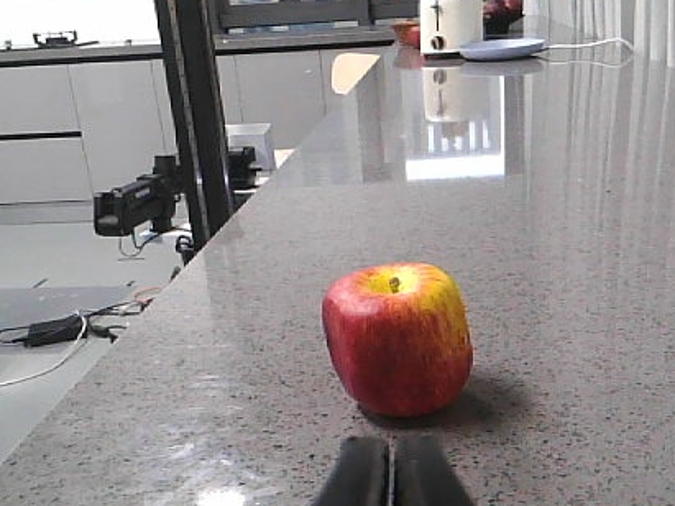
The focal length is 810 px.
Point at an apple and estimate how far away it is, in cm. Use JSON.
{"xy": [398, 340], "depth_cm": 35.7}
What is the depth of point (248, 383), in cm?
43.5
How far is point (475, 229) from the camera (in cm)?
68.5
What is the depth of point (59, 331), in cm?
274.3
